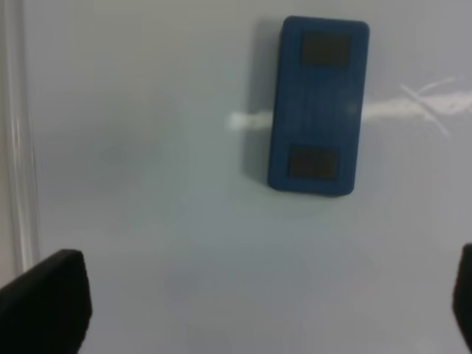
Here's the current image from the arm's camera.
From end to end, how long is the eraser @ (319,105)? Reply in plain English. Answer: Judging from the image, the eraser @ (319,105) is about 4.2 inches long.
What's the depth to the eraser @ (319,105)? Reply in plain English. Answer: Measured from the camera, the eraser @ (319,105) is 11.0 inches away.
the eraser @ (319,105), width
Reply in plain English. Answer: The span of the eraser @ (319,105) from edge to edge is 2.1 inches.
